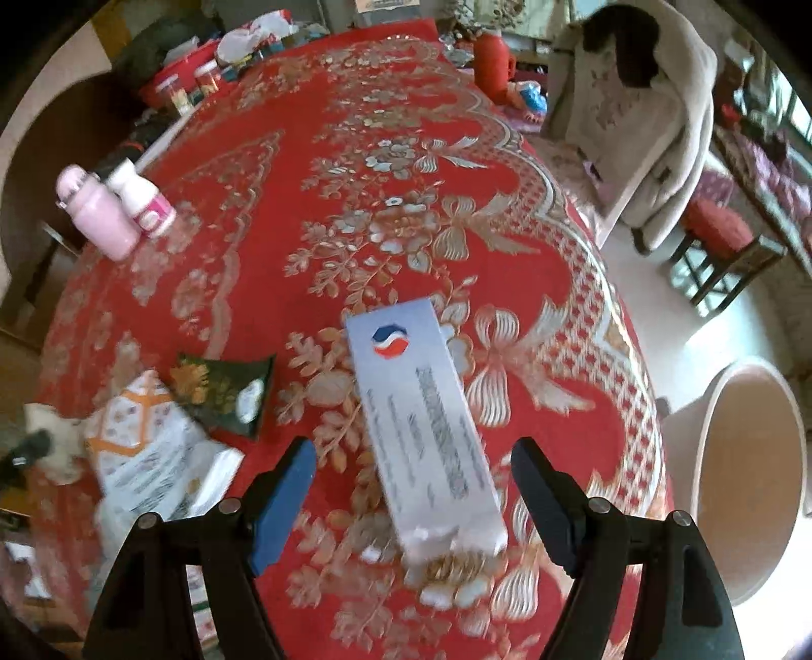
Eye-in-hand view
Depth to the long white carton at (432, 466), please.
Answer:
14.0 cm.
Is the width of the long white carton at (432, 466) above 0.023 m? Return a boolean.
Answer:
True
